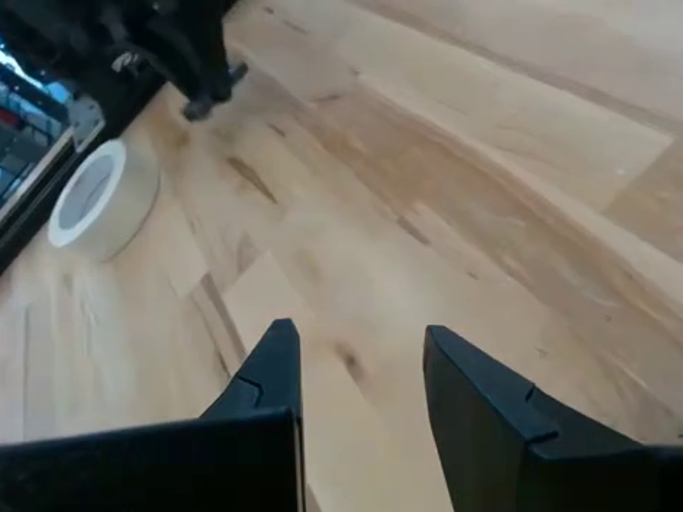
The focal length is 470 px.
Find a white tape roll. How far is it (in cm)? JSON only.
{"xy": [103, 205], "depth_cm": 40.2}
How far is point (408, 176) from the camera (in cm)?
27.0
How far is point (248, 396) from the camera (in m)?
0.07
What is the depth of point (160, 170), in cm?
45.5
